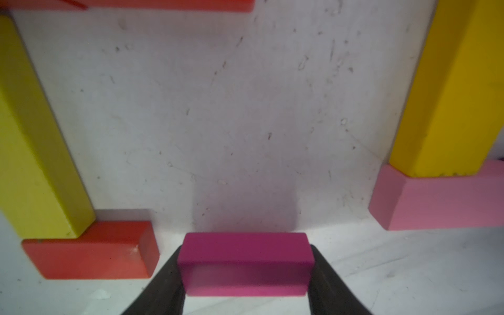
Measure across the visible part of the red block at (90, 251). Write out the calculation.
Actual span ≈ 3.0 cm
Edge pixels: (90, 226), (90, 279)
Span in the image = 279 − 226 = 53 px
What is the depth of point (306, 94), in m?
0.08
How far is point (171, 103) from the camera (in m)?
0.08
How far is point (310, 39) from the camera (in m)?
0.07
